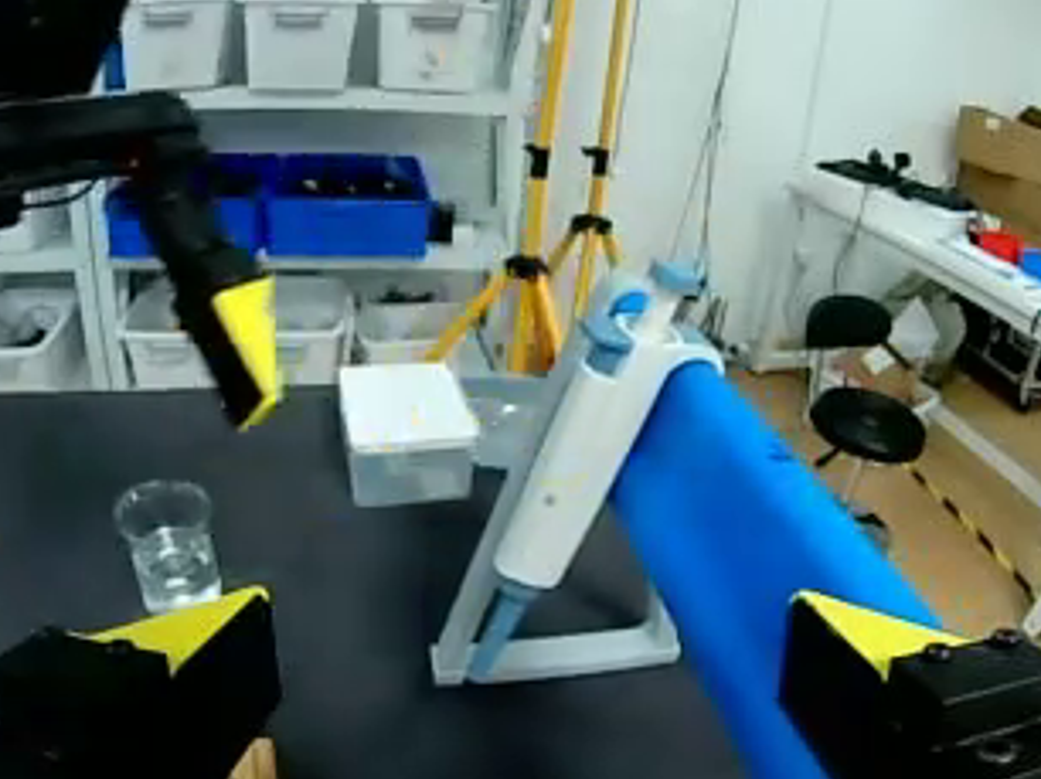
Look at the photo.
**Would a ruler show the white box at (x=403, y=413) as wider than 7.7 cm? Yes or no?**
yes

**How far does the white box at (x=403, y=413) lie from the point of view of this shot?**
59.0 cm

